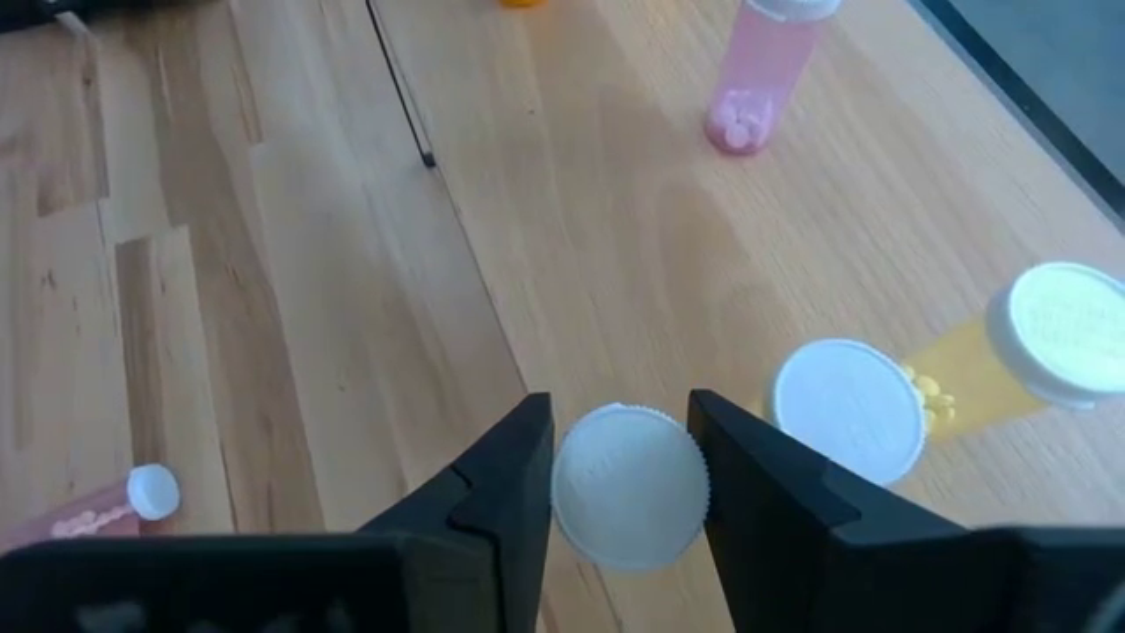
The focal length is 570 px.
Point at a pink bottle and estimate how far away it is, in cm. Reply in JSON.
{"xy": [783, 58], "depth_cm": 15.8}
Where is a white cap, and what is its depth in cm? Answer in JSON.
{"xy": [630, 489], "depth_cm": 9.0}
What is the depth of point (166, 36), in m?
0.418
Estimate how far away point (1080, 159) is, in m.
1.424
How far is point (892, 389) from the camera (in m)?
0.099
